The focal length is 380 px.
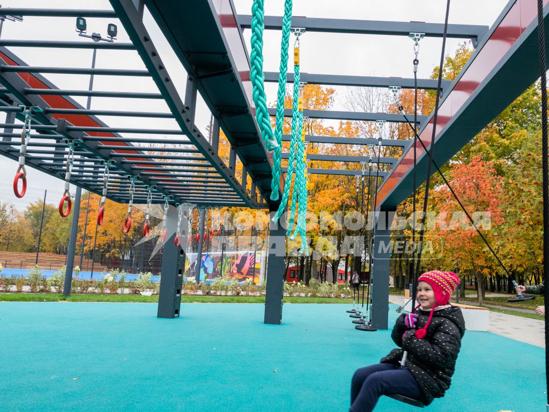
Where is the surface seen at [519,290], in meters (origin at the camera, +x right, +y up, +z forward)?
(2.25, -0.77, 3.27)

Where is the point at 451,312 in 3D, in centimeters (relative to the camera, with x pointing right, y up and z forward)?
(139, -84, 284)

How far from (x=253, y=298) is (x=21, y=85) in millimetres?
14422

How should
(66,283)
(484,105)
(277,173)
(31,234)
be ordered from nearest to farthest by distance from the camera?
1. (277,173)
2. (484,105)
3. (66,283)
4. (31,234)

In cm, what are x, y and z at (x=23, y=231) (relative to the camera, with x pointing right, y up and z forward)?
(-2717, -300, 4459)

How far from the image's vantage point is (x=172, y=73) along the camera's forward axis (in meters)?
3.93

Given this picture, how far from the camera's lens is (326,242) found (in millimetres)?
24438

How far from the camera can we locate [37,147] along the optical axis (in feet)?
23.2

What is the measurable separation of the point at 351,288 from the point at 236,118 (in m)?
19.9

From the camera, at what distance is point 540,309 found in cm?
414

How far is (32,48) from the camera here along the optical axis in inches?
189

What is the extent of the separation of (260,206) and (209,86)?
6.02 meters

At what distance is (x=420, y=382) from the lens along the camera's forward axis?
2.58 meters

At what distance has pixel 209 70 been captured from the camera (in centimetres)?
419

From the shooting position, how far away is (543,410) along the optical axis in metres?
3.66

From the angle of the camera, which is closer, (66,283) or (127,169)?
(127,169)

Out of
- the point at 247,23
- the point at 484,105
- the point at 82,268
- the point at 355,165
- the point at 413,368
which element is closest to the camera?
the point at 413,368

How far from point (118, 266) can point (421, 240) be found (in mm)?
40986

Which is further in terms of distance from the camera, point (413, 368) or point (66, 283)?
point (66, 283)

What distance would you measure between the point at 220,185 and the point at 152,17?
17.3ft

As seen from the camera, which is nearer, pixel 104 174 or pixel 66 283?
pixel 104 174

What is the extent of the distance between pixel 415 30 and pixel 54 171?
694cm

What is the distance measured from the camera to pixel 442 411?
3712mm
